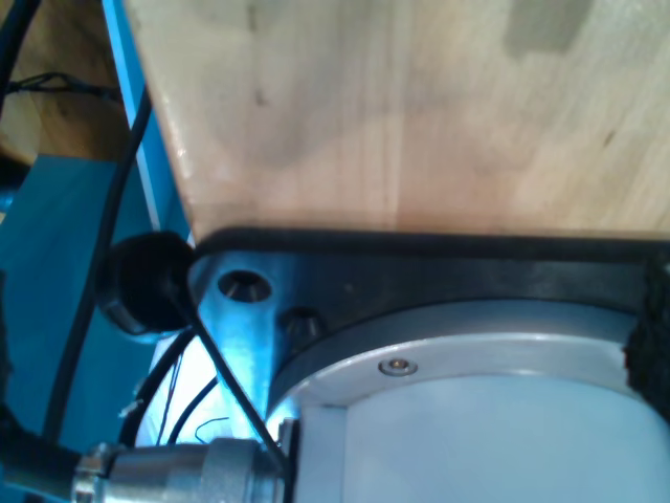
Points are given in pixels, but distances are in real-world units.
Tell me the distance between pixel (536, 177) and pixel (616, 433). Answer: Approx. 5.7 centimetres
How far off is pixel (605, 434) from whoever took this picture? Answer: Approx. 13.1 centimetres
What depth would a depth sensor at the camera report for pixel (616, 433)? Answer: Approx. 13.2 centimetres
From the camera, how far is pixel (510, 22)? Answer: Approx. 9.6 centimetres
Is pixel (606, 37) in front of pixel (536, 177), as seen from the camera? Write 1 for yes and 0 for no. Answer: 1
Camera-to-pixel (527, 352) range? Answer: Approx. 13.4 centimetres
